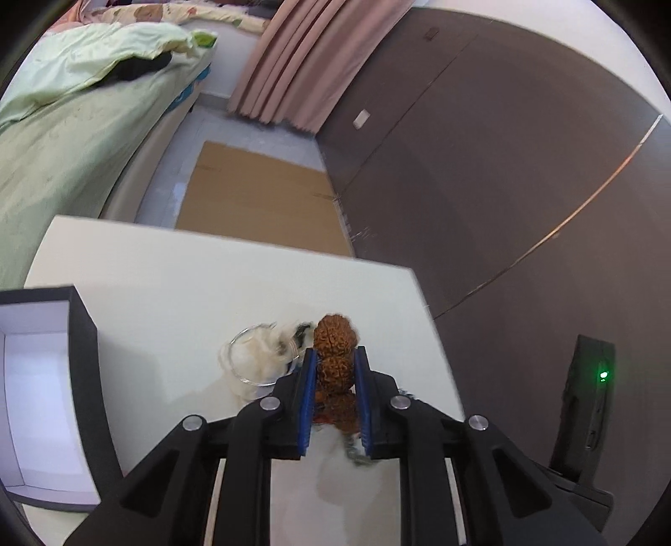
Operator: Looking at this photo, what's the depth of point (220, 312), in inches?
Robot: Approx. 7.5 in.
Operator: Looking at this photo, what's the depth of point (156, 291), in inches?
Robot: Approx. 6.6 in.
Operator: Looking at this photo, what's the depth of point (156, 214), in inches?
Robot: Approx. 26.6 in.
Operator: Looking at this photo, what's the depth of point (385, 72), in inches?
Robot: Approx. 38.2 in.
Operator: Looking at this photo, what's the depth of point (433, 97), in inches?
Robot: Approx. 28.8 in.
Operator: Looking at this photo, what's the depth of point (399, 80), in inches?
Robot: Approx. 34.7 in.
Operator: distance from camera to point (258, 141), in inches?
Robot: Approx. 47.4 in.
